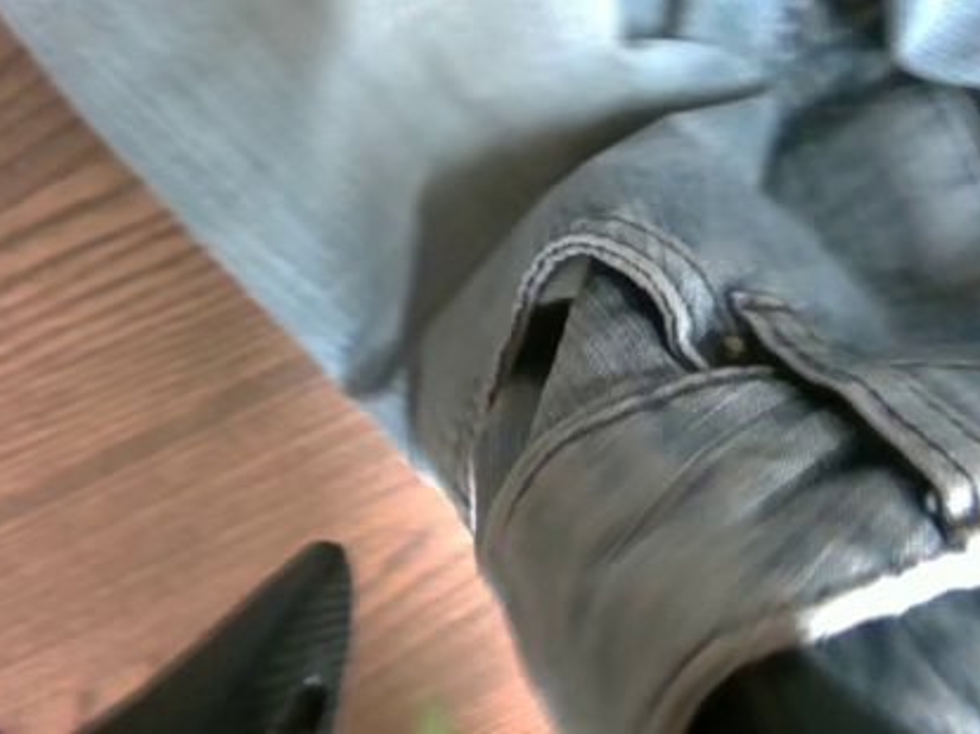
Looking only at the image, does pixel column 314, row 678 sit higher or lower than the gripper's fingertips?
lower
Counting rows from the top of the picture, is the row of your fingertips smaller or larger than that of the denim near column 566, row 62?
larger
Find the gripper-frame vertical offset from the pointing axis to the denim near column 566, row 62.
4.5 centimeters up
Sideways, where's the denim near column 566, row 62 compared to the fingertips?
1.3 centimeters to the right
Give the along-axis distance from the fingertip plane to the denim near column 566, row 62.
11.8 centimeters
